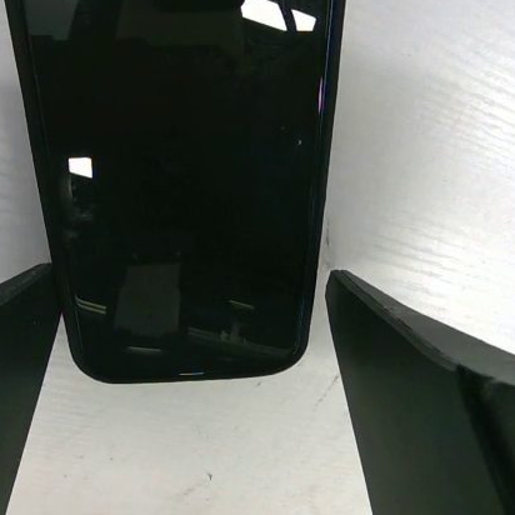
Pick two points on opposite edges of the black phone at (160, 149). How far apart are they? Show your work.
True size ≈ 7.6 cm
Opposite edges: (31, 149), (329, 149)
Apparent size = 329 − 31 = 298 px
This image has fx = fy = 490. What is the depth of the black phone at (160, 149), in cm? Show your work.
Depth = focal length × true size / apparent size = 490 × 7.6 / 298 = 12.5 cm
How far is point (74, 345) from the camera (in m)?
0.152
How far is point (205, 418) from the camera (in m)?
0.185
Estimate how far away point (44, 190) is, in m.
0.129
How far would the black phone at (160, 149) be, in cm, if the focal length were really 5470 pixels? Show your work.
Depth = focal length × true size / apparent size = 5470 × 7.6 / 298 = 139.5 cm
